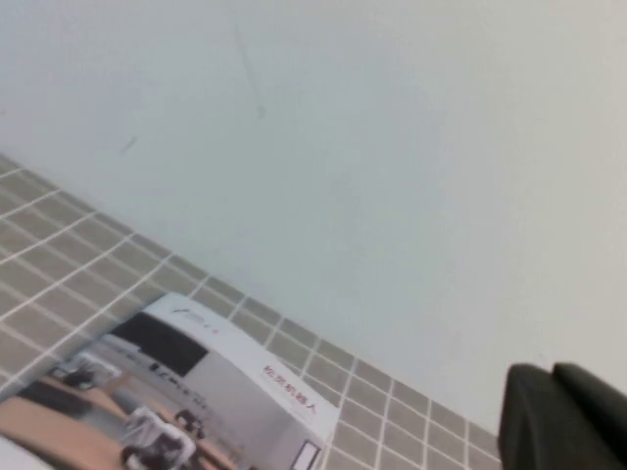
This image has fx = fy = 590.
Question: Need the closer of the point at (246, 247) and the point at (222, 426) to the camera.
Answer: The point at (222, 426) is closer.

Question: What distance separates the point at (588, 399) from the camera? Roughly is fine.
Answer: The depth is 0.10 m.

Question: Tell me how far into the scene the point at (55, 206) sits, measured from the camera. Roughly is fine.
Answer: 0.62 m or so.

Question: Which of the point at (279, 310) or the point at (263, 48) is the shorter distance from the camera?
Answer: The point at (263, 48) is closer to the camera.

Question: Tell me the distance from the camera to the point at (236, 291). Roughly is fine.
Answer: Maybe 0.66 m.

